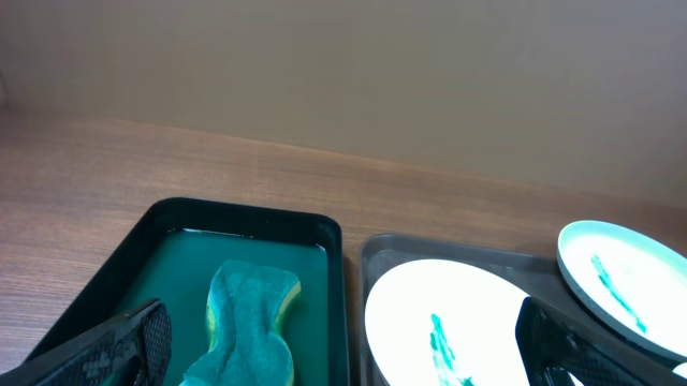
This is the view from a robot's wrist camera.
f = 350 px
camera to the spot at pixel 42,17 distance pls
I need it in cm. Round it. Don't use digits.
fifty-one centimetres

How far does the pale blue plate at 623,280 lie from the point of view of this shot, in cm? Round it. Don't use digits.
forty centimetres

Find the depth of the spot at pixel 183,242. I need it in cm. Round it. Don't use digits.
thirty-five centimetres

What depth does the camera see the spot at pixel 444,194 at, in cm? Round it. Don't use digits.
fifty-five centimetres

